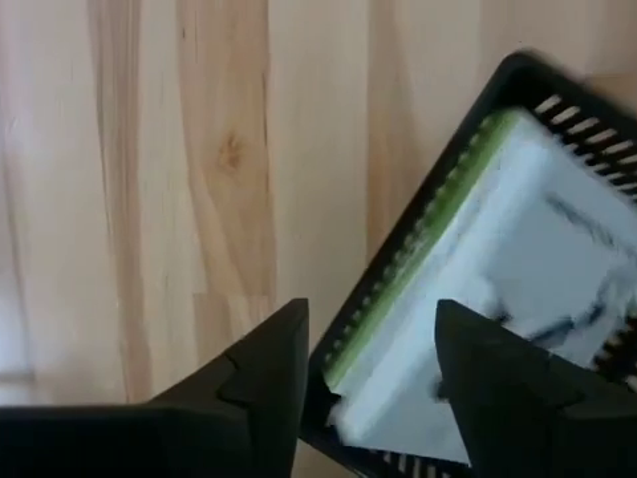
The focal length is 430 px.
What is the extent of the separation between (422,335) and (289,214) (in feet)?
0.310

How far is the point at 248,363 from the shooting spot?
2.79 inches

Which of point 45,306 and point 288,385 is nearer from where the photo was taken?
point 288,385

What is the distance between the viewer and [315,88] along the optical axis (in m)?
0.219

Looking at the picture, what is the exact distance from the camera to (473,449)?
3.24 inches

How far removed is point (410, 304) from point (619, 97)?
15.4cm

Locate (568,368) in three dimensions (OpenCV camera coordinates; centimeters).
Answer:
(4.1, 2.1, 6.8)

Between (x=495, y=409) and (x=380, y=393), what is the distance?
110 millimetres

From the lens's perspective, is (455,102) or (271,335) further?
(455,102)

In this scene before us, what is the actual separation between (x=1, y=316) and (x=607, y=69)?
13.59 inches

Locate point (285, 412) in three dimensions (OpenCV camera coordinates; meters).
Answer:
(-0.006, 0.031, 0.077)

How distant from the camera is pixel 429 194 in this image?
179 millimetres

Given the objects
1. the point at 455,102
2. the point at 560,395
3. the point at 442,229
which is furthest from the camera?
the point at 455,102

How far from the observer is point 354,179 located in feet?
0.733

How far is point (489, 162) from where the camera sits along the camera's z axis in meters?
0.167

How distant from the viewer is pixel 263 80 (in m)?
0.220

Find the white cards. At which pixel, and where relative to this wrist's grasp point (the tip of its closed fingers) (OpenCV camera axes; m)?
[531,266], offset (0.075, -0.009, 0.067)

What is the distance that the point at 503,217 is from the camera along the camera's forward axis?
0.169 metres
